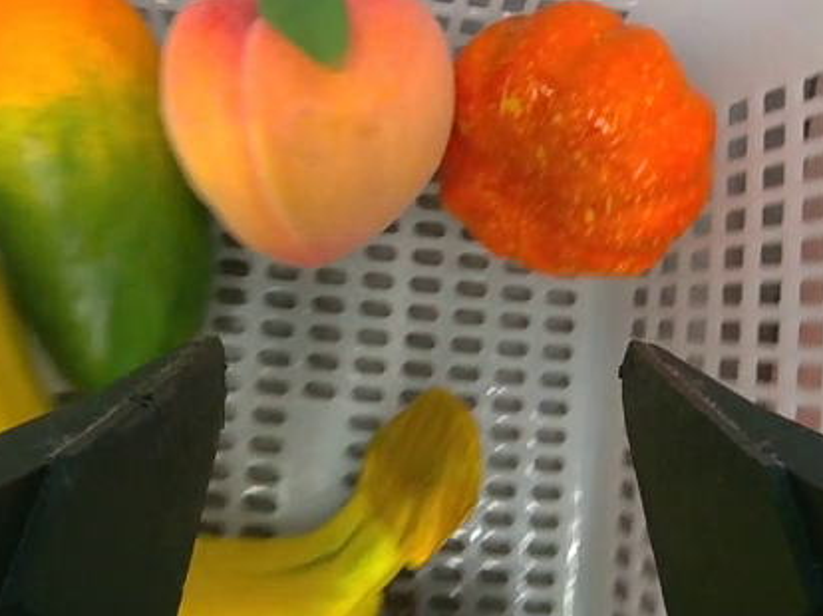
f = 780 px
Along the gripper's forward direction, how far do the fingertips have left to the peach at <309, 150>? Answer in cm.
5.1 cm
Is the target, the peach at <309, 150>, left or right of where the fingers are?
Left
